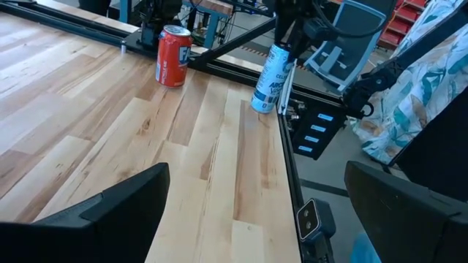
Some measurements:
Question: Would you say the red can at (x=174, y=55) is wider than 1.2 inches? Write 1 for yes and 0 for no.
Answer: 1

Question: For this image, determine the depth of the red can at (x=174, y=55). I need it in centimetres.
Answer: 49.0 centimetres

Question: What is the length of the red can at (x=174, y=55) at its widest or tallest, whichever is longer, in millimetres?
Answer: 131 millimetres

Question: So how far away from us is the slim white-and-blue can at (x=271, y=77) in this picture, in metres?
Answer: 0.519 metres

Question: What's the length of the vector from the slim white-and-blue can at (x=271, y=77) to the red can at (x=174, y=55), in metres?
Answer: 0.211 metres

